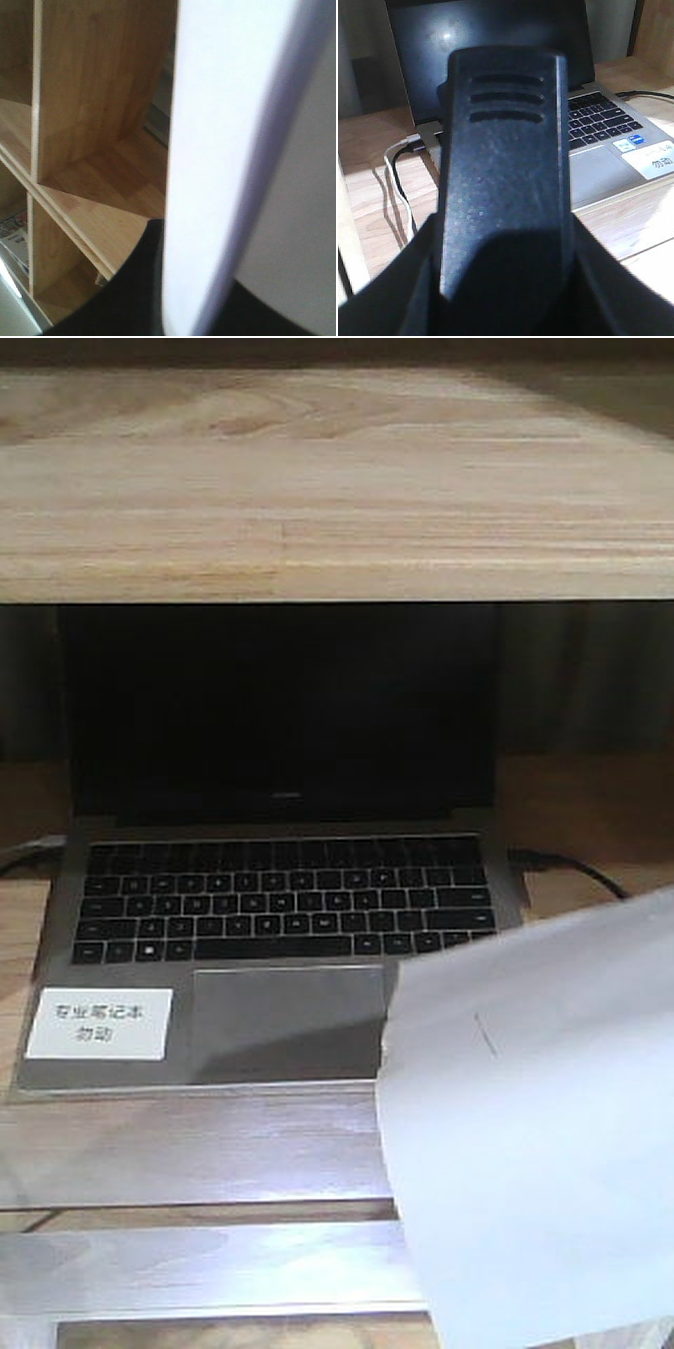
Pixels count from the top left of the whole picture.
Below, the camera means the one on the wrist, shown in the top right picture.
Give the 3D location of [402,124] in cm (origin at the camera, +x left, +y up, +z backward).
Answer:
(15.3, 6.4, -60.1)

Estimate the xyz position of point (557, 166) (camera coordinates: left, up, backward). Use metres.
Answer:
(-0.012, 0.000, -0.097)

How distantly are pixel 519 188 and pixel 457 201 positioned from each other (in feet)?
0.05

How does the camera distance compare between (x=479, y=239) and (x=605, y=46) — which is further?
(x=605, y=46)

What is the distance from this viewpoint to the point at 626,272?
0.09 m

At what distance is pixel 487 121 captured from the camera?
0.325 ft

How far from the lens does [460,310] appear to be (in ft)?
0.30

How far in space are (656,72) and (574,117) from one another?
0.25 meters

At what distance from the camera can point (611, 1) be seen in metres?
0.83

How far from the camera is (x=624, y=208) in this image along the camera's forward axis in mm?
518

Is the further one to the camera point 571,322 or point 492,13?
point 492,13

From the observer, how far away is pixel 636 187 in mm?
498

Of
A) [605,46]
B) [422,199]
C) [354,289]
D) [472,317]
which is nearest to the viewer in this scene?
[472,317]

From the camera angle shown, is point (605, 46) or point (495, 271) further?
point (605, 46)

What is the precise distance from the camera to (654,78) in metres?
0.73

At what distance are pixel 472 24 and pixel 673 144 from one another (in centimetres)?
32.5

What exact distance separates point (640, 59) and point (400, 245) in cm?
58.4

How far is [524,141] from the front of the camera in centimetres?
9.8

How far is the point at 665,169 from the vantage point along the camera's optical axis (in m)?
0.52

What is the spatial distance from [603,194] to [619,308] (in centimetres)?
41.7

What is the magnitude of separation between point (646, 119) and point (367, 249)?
41.9 cm

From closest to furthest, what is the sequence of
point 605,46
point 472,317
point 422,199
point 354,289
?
point 472,317 → point 354,289 → point 422,199 → point 605,46

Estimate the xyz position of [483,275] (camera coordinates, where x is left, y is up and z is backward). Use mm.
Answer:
(5, -24, -93)
